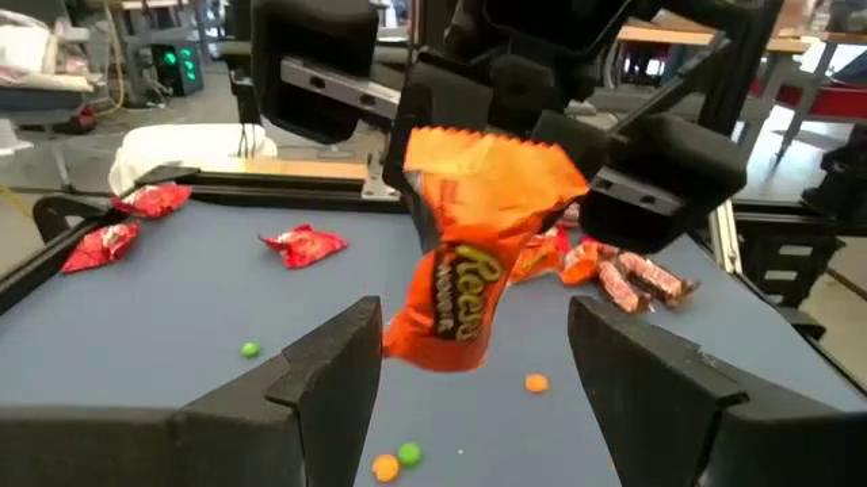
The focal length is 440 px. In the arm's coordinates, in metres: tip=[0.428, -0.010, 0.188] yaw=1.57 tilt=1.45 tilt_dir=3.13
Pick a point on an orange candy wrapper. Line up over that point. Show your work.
Orange candy wrapper: at (492, 180)
Where the gripper would land: (477, 324)
Error right in the image ≈ 0.000 m
Error up in the image ≈ 0.001 m
Image right, in the arm's axes = (cos(yaw), sin(yaw)) = (cos(1.57), sin(1.57)) = (0.001, 1.000)
Image up, in the arm's axes = (-sin(yaw), cos(yaw)) = (-1.000, 0.001)
Move = error right × image right + error up × image up = 0.000 × (0.001, 1.000) + 0.001 × (-1.000, 0.001) = (-0.001, 0.000) m
Goal = tip + move = (0.428, -0.010) + (-0.001, 0.000) = (0.427, -0.010) m
Length of the move = √((-0.001)² + 0.000²) = 0.001 m
Lined up before moving (within 0.02 m)? 0.001 < 0.02, so yes
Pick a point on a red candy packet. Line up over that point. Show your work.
Red candy packet: at (305, 245)
Where the gripper would land: (477, 324)
Error right in the image ≈ -0.145 m
Error up in the image ≈ 0.339 m
Image right, in the arm's axes = (cos(yaw), sin(yaw)) = (cos(1.57), sin(1.57)) = (0.001, 1.000)
Image up, in the arm's axes = (-sin(yaw), cos(yaw)) = (-1.000, 0.001)
Move = error right × image right + error up × image up = -0.145 × (0.001, 1.000) + 0.339 × (-1.000, 0.001) = (-0.339, -0.145) m
Goal = tip + move = (0.428, -0.010) + (-0.339, -0.145) = (0.089, -0.155) m
Length of the move = √((-0.339)² + (-0.145)²) = 0.369 m
Lined up before moving (within 0.02 m)? 0.369 ≥ 0.02, so no
